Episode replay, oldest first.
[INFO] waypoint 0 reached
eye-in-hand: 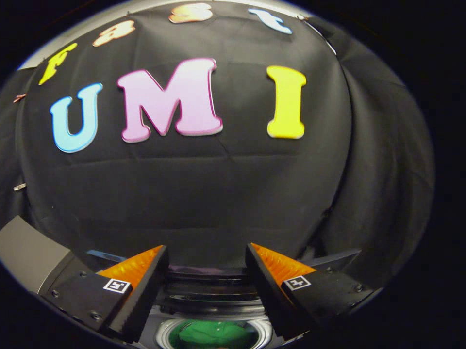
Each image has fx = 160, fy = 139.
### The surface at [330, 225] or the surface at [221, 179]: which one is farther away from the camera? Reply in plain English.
The surface at [330, 225] is further away.

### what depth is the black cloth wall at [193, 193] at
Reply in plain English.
It's 22.6 inches away.

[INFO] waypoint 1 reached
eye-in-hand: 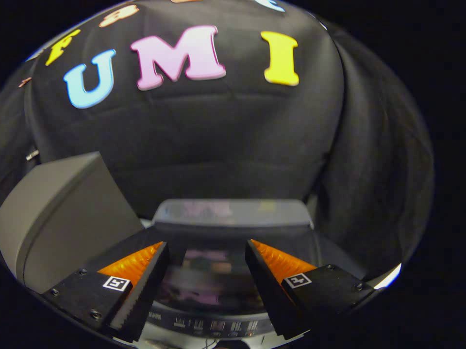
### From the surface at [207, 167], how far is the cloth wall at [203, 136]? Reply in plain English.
About 7.0 inches apart.

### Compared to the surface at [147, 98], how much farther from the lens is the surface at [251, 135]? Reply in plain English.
Roughly 6.7 inches.

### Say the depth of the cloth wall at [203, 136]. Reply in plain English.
Roughly 25.9 inches from the viewpoint.

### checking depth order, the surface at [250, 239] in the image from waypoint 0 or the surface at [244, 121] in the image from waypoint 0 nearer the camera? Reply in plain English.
The nearer one is the surface at [244, 121] in the image from waypoint 0.

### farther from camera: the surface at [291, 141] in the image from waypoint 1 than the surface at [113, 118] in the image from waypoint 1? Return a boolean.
True

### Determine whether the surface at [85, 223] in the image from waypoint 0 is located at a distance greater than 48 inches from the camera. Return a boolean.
False

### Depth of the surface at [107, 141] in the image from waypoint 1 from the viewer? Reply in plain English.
Looks like 22.6 inches.

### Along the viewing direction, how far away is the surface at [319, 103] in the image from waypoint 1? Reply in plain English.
23.5 inches.

